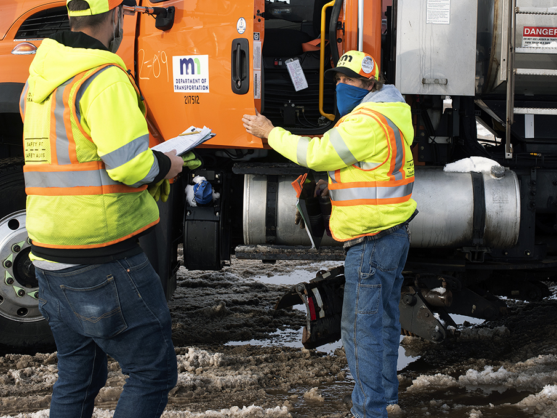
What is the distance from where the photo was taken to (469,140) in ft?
13.7

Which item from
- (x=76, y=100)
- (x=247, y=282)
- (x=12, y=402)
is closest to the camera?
(x=76, y=100)

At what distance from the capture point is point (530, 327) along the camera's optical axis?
4.62m

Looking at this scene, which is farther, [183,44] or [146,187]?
[183,44]

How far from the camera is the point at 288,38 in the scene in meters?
4.02

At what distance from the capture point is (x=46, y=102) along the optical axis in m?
2.04

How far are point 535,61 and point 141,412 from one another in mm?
3230

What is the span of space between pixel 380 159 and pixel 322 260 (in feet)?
3.34

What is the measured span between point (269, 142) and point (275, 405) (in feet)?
4.68

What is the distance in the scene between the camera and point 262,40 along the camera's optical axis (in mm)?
3635

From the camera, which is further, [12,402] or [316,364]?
[316,364]

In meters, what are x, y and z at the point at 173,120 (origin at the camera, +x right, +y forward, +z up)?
(-0.68, 3.85, 0.58)

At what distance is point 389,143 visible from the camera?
9.60 feet

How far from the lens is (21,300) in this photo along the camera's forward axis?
376 cm

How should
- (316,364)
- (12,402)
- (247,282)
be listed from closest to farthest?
(12,402)
(316,364)
(247,282)

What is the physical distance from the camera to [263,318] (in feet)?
16.0

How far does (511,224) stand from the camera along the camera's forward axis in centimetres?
382

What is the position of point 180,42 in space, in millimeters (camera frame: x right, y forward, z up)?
(-616, 3713, 1046)

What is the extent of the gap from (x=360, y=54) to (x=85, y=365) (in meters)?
1.98

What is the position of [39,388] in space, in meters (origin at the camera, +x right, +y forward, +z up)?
(-1.40, 3.44, -1.04)

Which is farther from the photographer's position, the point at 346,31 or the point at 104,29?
the point at 346,31

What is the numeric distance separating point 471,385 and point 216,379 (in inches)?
59.7

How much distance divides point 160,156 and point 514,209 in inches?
100
